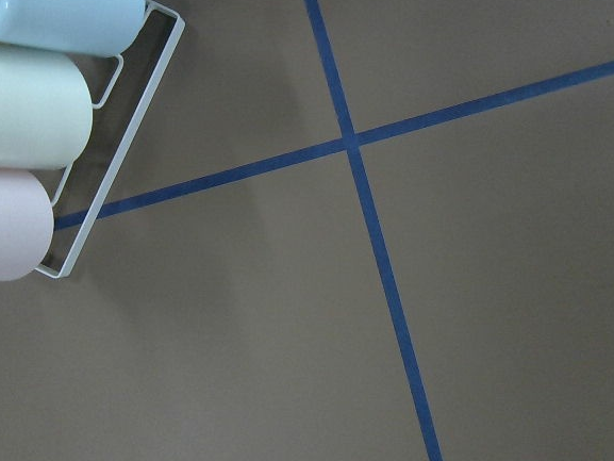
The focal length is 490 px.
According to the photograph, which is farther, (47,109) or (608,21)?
(608,21)

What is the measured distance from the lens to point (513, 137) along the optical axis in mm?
373

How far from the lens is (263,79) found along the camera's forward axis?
1.262ft

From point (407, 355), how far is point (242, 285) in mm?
138

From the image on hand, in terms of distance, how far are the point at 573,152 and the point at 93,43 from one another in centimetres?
33.8

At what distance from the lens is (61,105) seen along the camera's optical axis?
0.934 ft

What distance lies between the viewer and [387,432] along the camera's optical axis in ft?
1.249

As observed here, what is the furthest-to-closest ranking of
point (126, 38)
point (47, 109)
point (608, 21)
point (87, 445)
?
point (87, 445)
point (608, 21)
point (126, 38)
point (47, 109)

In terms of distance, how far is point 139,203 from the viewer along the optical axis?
0.391 m

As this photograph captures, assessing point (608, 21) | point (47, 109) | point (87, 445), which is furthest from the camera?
point (87, 445)

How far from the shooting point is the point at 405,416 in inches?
14.94

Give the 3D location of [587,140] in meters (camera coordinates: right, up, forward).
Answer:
(0.208, 0.067, 0.369)

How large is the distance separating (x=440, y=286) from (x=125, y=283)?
247 millimetres

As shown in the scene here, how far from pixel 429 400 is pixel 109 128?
328 mm

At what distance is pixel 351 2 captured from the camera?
0.380m

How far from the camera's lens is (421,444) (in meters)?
0.379

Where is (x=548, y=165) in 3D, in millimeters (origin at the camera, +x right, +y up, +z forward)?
(180, 48, 371)

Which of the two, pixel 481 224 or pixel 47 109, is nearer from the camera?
pixel 47 109

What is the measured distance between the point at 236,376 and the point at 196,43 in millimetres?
263

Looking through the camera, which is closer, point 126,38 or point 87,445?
point 126,38

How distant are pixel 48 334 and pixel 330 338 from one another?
228mm

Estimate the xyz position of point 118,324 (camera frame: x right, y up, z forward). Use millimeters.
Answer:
(-151, -75, 394)

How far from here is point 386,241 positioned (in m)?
0.380
